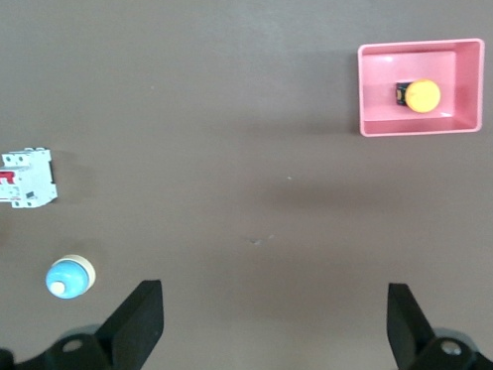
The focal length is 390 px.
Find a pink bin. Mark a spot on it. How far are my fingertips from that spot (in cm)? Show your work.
Where the fingertips would meet: at (278, 293), depth ≈ 16.4 cm
Pink bin: at (452, 62), depth ≈ 51.2 cm
Ahead = object depth - fingertip depth = 51.2 - 16.4 = 34.8 cm
Right of the fingertips ≈ 21.0 cm
Down from the fingertips ≈ -18.1 cm
Total distance = √(ahead² + right² + down²) = √(34.8² + 21.0² + (-18.1)²) = 44.5 cm
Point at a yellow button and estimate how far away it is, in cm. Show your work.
Pixel: (424, 91)
Opposite edges: (406, 96), (439, 96)
Size in the image = 439 - 406 = 33 px
Physical size ≈ 3.9 cm
Distance from the camera = focal length × physical size / size in the image = 390 × 3.9 / 33 = 46.1 cm
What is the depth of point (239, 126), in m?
0.541
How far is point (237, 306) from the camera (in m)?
0.597
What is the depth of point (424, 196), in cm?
55.4
